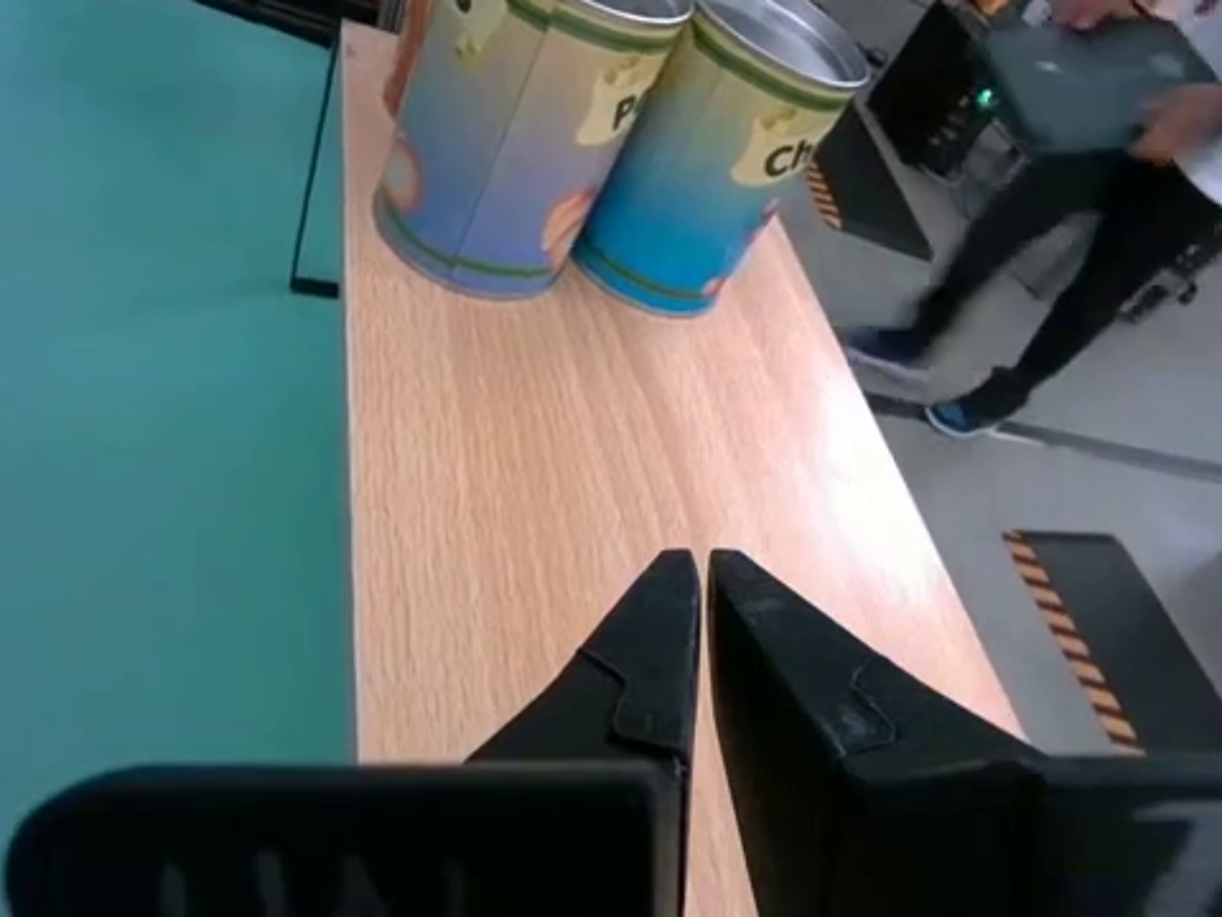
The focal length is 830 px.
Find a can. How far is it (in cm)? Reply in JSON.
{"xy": [538, 67], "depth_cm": 21.7}
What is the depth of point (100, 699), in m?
0.283
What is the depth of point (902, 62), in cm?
339.8
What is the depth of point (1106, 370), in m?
2.898
